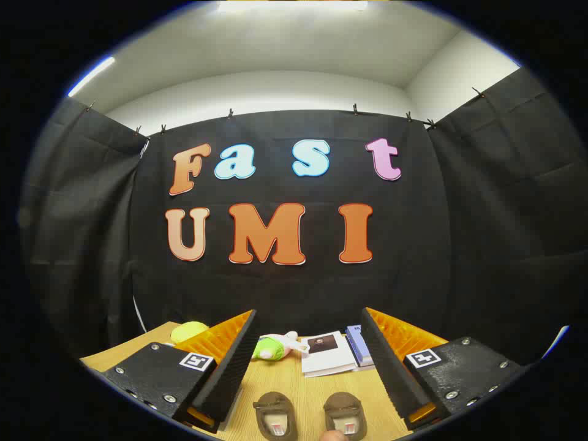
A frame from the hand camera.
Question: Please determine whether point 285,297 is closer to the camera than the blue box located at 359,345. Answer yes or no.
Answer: no

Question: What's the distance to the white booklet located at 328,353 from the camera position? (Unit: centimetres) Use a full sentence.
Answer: The white booklet located at 328,353 has a depth from the camera of 51.0 centimetres.

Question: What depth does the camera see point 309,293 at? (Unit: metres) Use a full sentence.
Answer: Point 309,293 sits 0.855 metres from the camera.

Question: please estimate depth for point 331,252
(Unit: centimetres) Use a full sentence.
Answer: Point 331,252 appears at a camera distance of 88.3 centimetres.

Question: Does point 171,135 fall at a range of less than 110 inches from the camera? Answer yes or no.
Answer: yes

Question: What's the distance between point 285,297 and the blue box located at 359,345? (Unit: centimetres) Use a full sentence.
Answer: The distance from point 285,297 to the blue box located at 359,345 is 44.8 centimetres.

